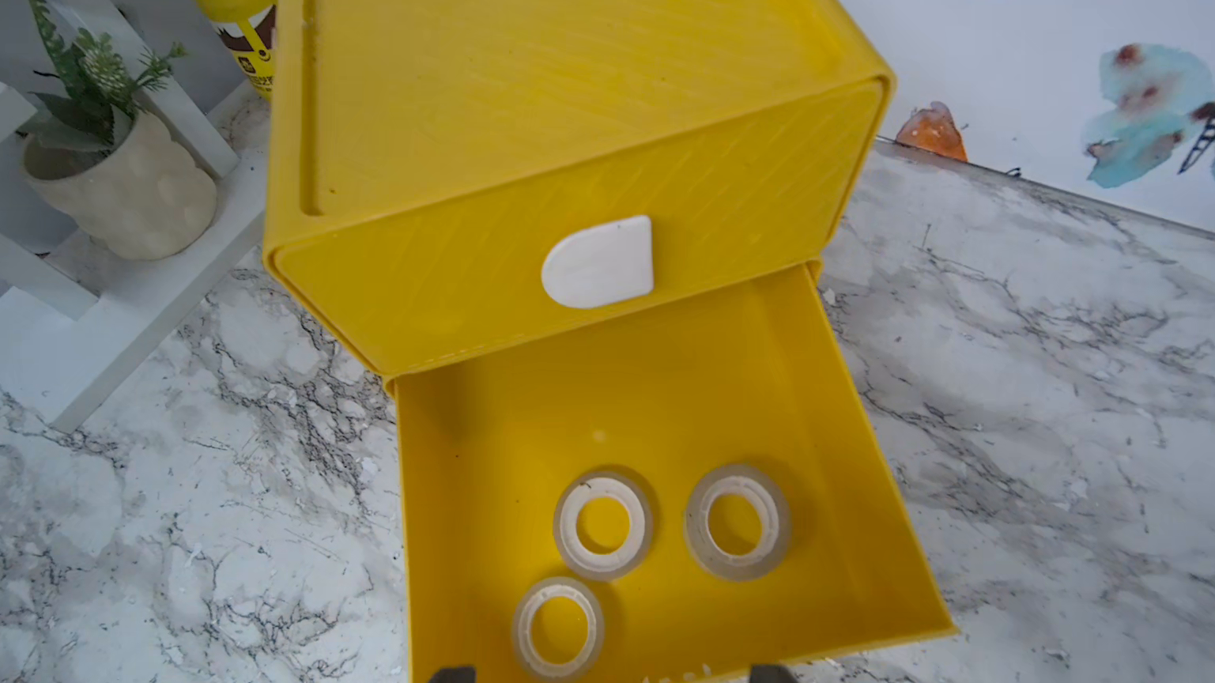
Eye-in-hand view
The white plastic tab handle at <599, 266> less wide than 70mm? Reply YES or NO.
YES
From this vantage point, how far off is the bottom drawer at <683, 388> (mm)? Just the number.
275
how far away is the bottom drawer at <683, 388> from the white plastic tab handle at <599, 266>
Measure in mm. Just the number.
115
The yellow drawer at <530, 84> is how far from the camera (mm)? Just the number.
163
